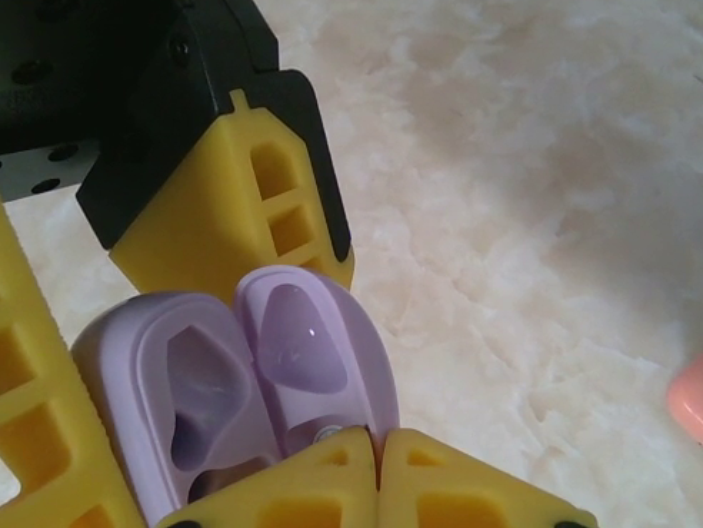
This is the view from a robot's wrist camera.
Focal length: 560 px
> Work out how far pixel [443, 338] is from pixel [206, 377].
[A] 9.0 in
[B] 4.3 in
A
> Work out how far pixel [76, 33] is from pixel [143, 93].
0.7 in
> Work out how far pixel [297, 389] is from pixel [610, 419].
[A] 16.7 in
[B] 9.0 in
B
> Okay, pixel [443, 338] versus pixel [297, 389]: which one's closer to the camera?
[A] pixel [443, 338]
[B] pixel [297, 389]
B
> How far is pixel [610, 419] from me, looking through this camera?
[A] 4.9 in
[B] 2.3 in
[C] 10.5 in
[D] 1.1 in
C
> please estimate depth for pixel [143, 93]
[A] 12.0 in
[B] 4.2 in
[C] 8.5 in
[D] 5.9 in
B
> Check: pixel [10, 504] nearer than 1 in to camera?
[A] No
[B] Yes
A
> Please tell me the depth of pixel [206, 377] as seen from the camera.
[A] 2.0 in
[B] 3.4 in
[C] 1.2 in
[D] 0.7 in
B
